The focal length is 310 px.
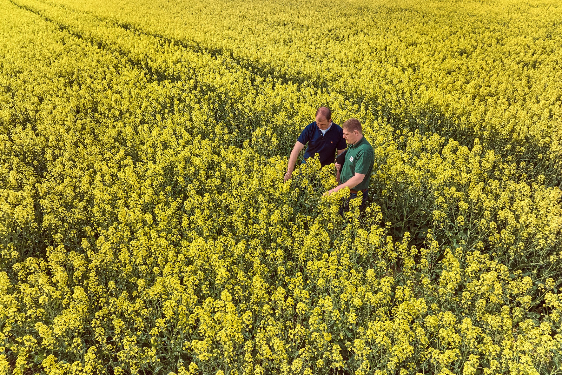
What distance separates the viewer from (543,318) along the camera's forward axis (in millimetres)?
4789

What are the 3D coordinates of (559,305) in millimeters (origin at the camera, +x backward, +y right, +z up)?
(-4055, 3626, -1534)

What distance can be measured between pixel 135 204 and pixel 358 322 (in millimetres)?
4575

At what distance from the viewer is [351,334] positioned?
14.2ft

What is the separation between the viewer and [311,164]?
6.47 metres

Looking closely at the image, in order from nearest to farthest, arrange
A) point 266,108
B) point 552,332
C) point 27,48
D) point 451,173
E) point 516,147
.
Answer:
point 552,332 → point 451,173 → point 516,147 → point 266,108 → point 27,48

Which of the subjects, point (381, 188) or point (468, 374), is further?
point (381, 188)

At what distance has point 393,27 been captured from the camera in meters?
21.4

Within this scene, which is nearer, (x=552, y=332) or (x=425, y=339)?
(x=425, y=339)

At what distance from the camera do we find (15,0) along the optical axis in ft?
92.8

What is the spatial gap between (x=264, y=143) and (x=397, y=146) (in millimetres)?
3852

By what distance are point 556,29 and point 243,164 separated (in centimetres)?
2161

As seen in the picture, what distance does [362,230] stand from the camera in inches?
205

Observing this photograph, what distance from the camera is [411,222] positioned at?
6.70 m

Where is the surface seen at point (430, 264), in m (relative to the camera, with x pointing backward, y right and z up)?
(-5.77, 2.78, -1.44)

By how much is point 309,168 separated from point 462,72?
10.9 meters

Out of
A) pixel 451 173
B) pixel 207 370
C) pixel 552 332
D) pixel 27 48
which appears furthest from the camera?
pixel 27 48

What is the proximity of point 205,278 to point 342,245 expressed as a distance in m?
2.29

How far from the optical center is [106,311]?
4.24 m

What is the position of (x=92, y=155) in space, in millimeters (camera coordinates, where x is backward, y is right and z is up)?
(-7828, -4734, 806)

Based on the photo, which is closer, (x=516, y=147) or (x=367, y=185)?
(x=367, y=185)

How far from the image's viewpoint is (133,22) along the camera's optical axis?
75.2ft

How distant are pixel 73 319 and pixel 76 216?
8.14 ft
